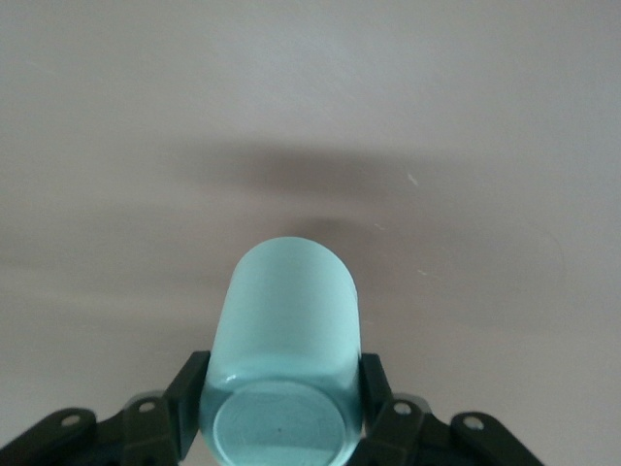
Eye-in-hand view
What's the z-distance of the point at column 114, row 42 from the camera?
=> approximately 0.271 meters
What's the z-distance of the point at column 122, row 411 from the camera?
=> approximately 0.117 meters
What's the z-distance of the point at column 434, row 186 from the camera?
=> approximately 0.301 meters
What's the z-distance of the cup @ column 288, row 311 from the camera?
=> approximately 0.138 meters
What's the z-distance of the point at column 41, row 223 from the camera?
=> approximately 0.314 meters
